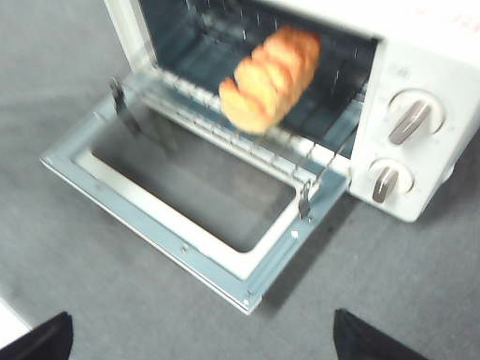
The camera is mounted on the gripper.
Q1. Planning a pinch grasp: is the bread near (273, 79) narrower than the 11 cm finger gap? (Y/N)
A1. Y.

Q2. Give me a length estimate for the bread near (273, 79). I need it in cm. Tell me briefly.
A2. Measured along its longest side, the bread near (273, 79) is about 10.9 cm.

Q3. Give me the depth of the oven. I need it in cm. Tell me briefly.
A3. Along the camera's viewing axis, the oven is 45.8 cm out.

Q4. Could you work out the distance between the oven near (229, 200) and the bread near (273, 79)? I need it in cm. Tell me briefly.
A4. As the crow flies, the oven near (229, 200) to the bread near (273, 79) is 13.9 cm.

